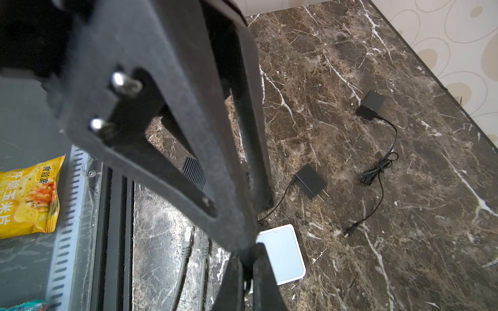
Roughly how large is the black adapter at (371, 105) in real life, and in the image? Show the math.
Physical size ≈ 5.6 cm
Edge pixels: (365, 118), (377, 93)
Apparent size = √((377 − 365)² + (118 − 93)²) = 28 px
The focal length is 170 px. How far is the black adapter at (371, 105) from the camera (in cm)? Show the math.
Depth = focal length × physical size ÷ apparent size = 170 × 5.6 ÷ 28 = 34.0 cm
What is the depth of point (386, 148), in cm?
35.2
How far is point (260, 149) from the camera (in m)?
0.083
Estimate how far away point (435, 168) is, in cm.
33.5
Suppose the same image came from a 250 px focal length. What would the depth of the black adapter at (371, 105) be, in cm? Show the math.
Depth = focal length × physical size ÷ apparent size = 250 × 5.6 ÷ 28 = 50.0 cm
